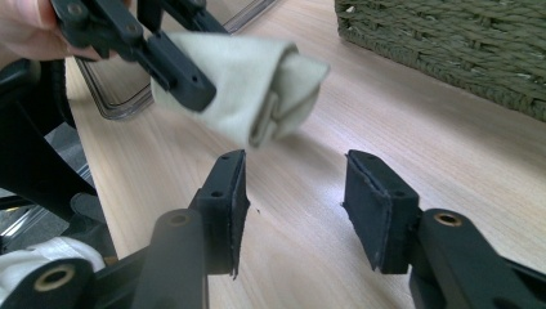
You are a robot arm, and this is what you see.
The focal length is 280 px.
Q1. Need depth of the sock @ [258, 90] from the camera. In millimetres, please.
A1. about 124 millimetres

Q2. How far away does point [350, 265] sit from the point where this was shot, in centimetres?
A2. about 12.0 centimetres

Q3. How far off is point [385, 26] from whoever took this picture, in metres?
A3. about 0.158 metres

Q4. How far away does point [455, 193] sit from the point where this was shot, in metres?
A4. about 0.121 metres

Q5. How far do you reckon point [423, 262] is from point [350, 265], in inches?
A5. about 2.2 inches

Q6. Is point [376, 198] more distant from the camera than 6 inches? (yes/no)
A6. no

